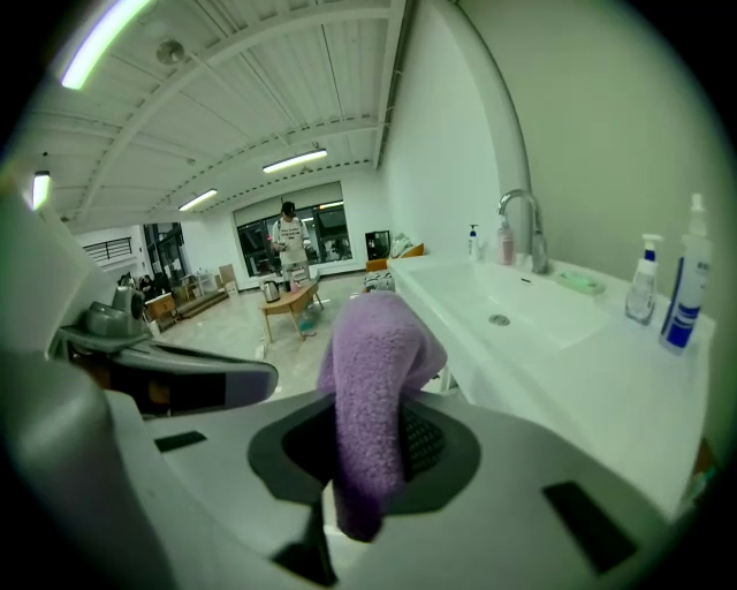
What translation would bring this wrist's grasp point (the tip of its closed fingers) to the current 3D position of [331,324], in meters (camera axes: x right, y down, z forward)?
(-0.461, 0.258, 1.919)

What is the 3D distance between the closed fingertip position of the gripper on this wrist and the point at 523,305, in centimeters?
58.0

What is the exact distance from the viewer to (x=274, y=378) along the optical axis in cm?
11.6

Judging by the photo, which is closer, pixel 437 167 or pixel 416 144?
pixel 437 167

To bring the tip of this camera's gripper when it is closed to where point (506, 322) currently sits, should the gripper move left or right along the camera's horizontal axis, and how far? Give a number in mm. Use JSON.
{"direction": "right", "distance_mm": 421}

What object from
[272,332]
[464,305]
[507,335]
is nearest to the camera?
[507,335]

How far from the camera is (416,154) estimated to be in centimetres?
138.9

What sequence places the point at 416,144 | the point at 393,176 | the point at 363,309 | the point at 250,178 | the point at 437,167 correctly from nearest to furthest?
the point at 363,309
the point at 437,167
the point at 416,144
the point at 393,176
the point at 250,178

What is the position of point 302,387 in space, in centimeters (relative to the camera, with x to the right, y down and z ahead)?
(-49.1, 64.4, 113.2)

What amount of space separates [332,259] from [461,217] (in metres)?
3.932

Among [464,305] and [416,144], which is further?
[416,144]

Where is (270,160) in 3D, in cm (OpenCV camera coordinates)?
(-192.4, -262.9, 256.4)

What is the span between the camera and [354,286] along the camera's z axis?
3.437 metres

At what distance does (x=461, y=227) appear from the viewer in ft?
3.175

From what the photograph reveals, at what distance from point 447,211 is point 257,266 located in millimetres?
5141

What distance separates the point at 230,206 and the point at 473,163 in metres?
5.648

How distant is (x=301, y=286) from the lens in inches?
80.06

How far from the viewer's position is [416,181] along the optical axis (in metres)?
1.577

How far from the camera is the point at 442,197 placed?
44.05 inches

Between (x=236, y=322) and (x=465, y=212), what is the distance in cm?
336.7

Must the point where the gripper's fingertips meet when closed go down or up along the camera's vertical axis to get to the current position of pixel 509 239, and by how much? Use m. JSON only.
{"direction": "up", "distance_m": 0.264}

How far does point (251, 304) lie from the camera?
10.796 ft

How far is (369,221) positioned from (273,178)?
2.605 metres

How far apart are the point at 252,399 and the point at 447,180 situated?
137.5 centimetres

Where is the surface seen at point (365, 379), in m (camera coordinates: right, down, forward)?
(-0.002, 0.039, 0.080)

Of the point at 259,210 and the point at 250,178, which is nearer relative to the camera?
the point at 250,178

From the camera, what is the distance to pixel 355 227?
4168mm
